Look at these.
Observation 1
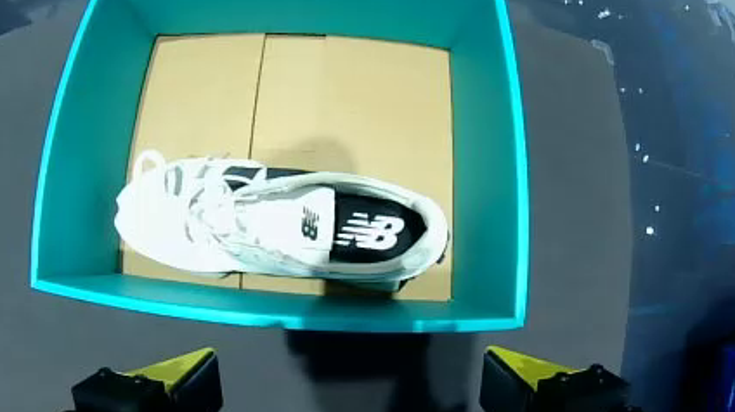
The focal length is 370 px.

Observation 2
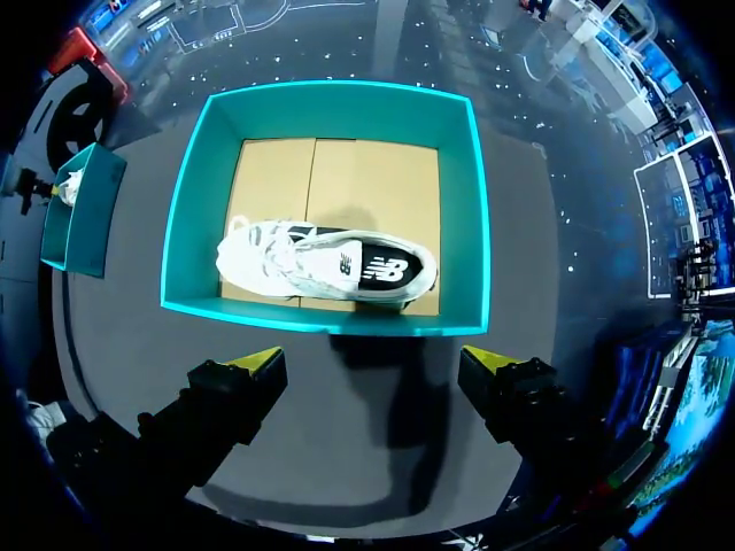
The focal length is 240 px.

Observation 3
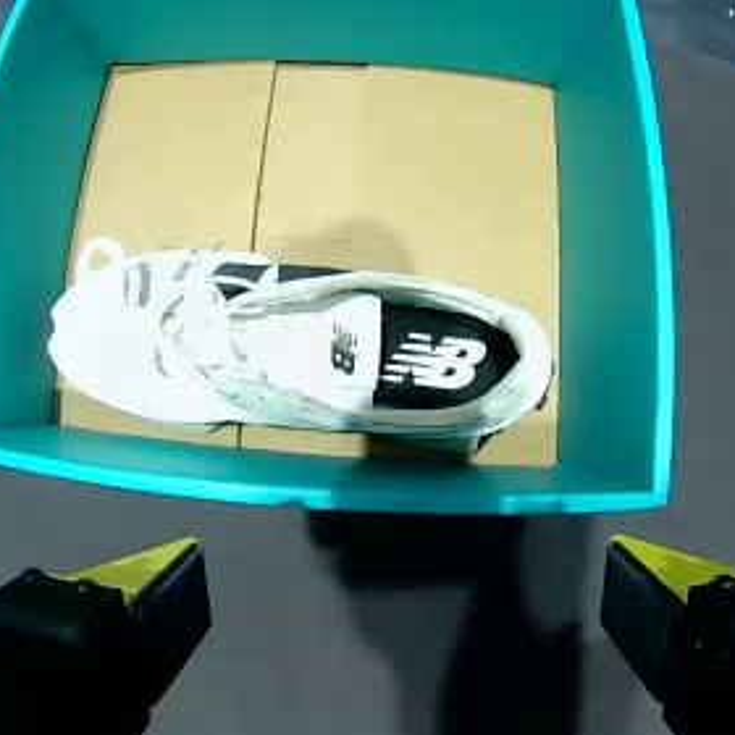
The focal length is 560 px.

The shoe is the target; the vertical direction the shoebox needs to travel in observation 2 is down.
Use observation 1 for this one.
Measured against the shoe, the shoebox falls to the right in the image.
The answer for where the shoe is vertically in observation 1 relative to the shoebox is down.
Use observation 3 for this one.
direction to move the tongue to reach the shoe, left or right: left
